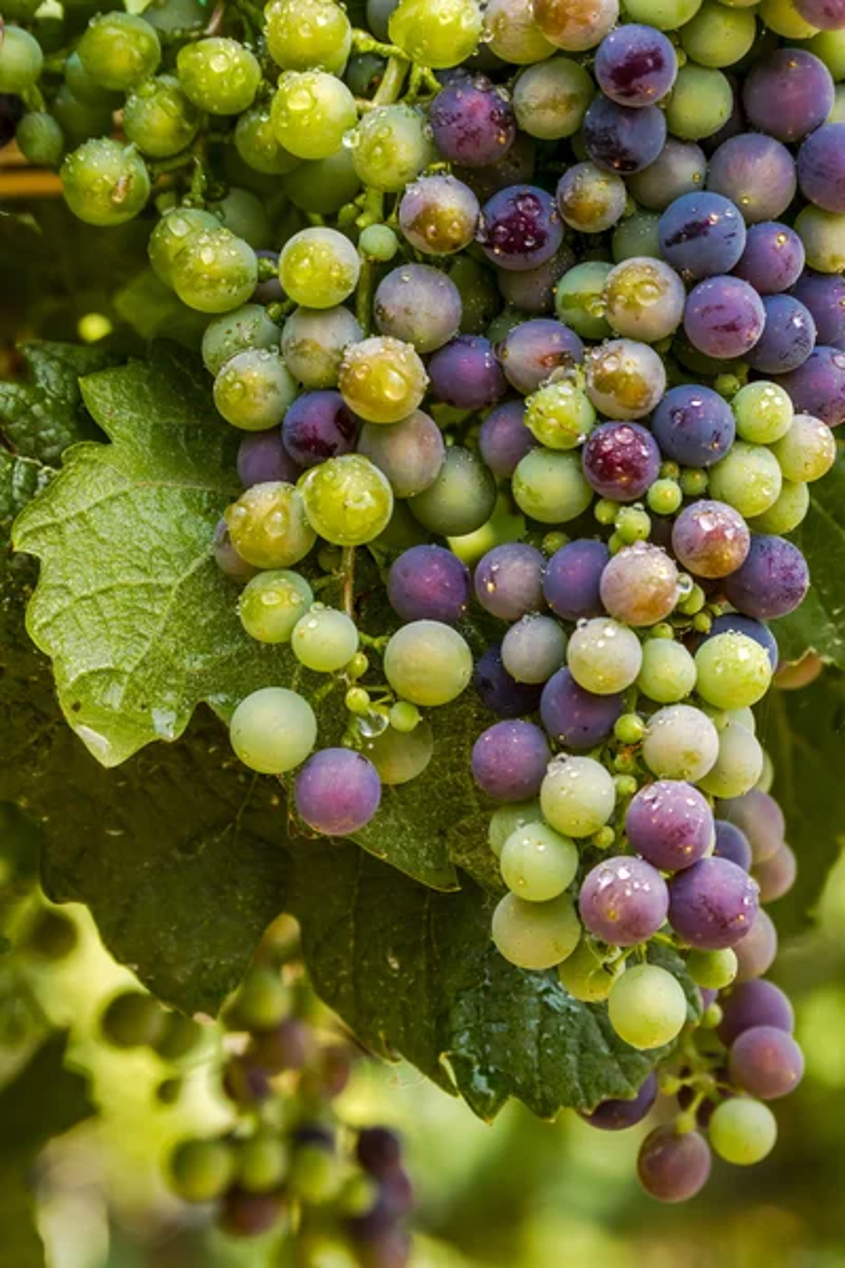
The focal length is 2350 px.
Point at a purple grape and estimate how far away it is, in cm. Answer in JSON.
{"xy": [670, 825], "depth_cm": 34.4}
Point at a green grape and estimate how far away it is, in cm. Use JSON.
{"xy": [535, 930], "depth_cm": 36.0}
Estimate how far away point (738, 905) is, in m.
0.352
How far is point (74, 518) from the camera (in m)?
0.398
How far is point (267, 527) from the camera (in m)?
0.370
